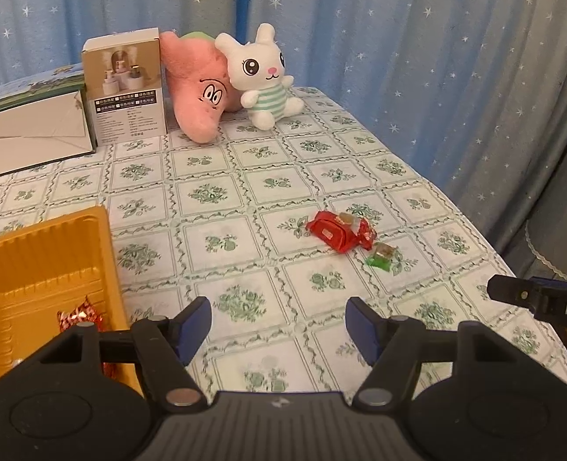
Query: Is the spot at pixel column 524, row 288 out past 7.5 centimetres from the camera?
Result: yes
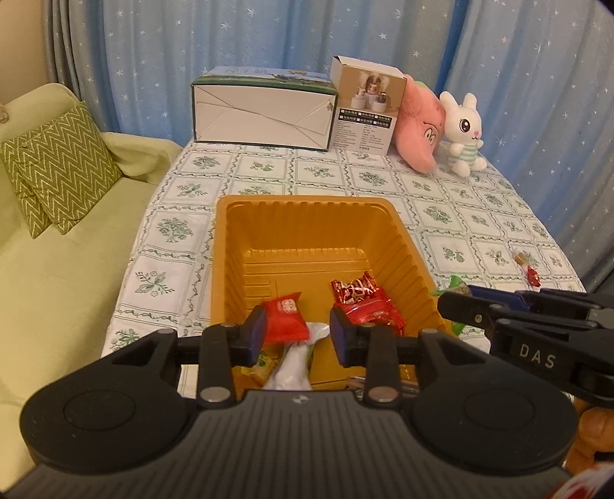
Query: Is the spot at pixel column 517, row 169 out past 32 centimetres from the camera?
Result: yes
